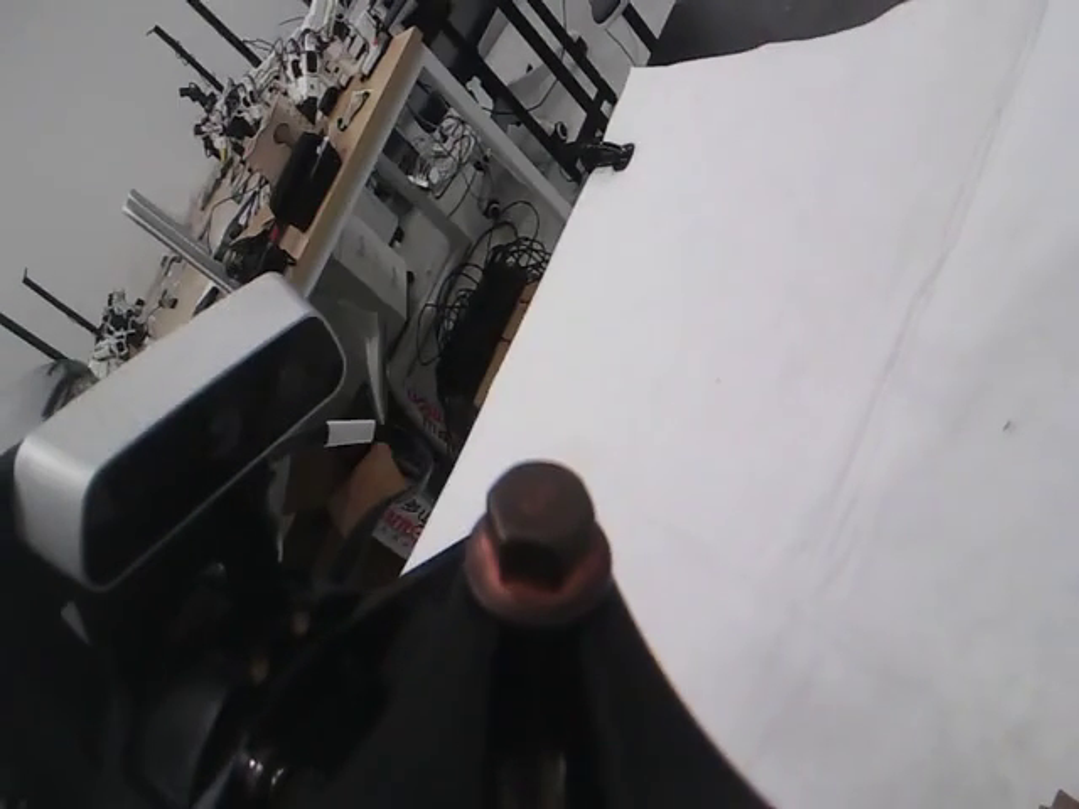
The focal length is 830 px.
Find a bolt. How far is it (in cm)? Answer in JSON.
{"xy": [542, 514], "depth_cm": 9.4}
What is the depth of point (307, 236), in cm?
140.6
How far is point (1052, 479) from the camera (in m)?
0.307
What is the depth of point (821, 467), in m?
0.386
